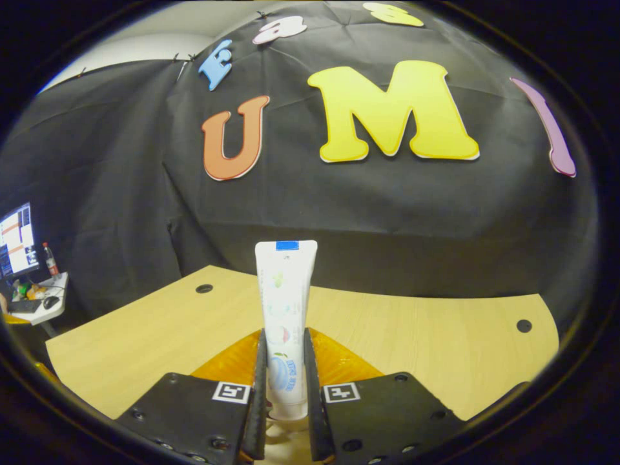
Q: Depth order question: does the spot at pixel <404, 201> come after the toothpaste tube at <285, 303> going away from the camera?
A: Yes.
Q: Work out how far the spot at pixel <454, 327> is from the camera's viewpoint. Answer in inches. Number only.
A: 11.3
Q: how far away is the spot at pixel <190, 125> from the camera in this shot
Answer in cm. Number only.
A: 65.2
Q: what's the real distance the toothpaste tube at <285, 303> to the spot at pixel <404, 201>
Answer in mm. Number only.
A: 365
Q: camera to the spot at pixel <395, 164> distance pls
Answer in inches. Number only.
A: 15.3
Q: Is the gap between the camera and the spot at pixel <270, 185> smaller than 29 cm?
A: No.
